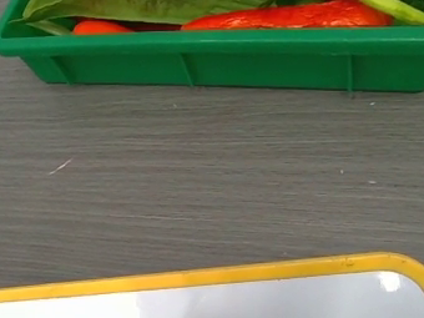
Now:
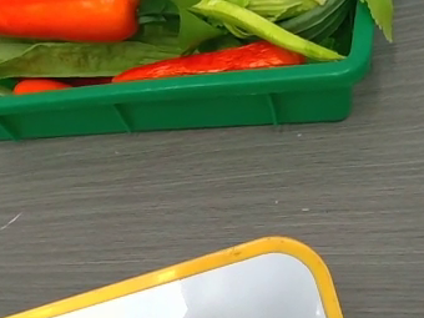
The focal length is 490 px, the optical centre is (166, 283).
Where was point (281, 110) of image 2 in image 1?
[357, 75]
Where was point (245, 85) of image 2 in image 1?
[327, 44]
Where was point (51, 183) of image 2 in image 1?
[104, 132]
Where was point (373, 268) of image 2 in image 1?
out of view
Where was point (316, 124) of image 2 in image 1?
[391, 93]
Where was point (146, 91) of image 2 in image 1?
[219, 42]
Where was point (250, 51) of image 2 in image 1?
[333, 8]
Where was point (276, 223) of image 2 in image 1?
[339, 194]
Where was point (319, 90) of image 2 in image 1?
[405, 56]
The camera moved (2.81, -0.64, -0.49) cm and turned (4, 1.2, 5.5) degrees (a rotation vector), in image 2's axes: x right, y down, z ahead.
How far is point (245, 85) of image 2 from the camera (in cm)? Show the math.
In image 1: (327, 44)
Lens distortion: small
Corrected for the turn = (327, 44) rotated by (-4, -1.2, -5.5) degrees = (290, 73)
Parallax in x = 290 - 245 = 45 px
Pixels from centre = 290 - 166 = 124 px
Depth = (focal length * move right - pixels from centre * move ahead) / parallax = (490 * 2.81 - 124 * (-0.49)) / 45 = (1376.9 - (-60.76)) / 45 = 1437.66 / 45 = 31.9 cm
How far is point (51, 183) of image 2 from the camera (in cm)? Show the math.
In image 1: (104, 132)
Lens distortion: small
Corrected for the turn = (104, 132) rotated by (-4, -1.2, -5.5) degrees = (82, 175)
Parallax in x = 82 - 51 = 31 px
Pixels from centre = 82 - 166 = -84 px
Depth = (focal length * move right - pixels from centre * move ahead) / parallax = (490 * 2.81 - (-84) * (-0.49)) / 31 = (1376.9 - 41.16) / 31 = 1335.74 / 31 = 43.1 cm
